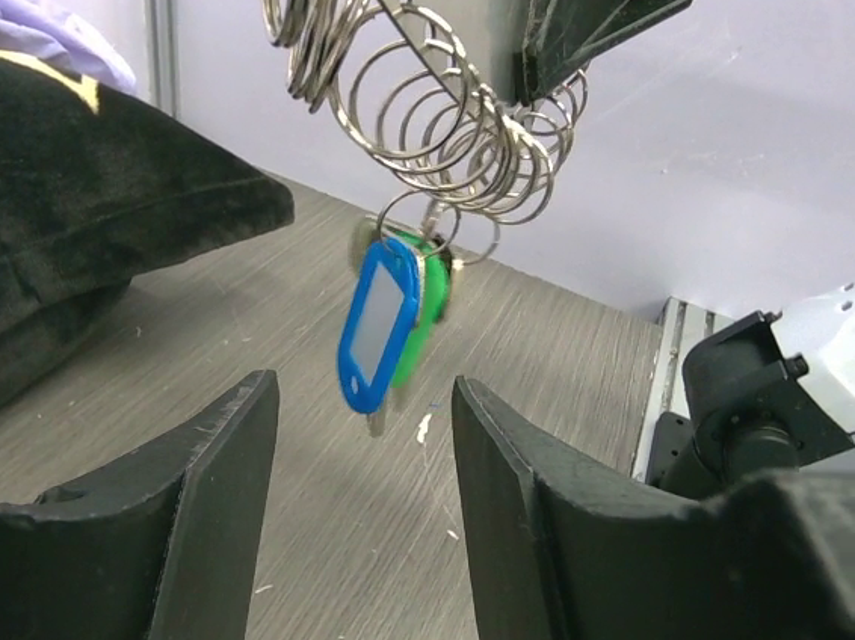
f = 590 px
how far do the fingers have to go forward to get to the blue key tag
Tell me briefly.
It's 12 millimeters.
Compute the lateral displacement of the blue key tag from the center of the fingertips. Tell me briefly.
Should be 5 millimeters right.
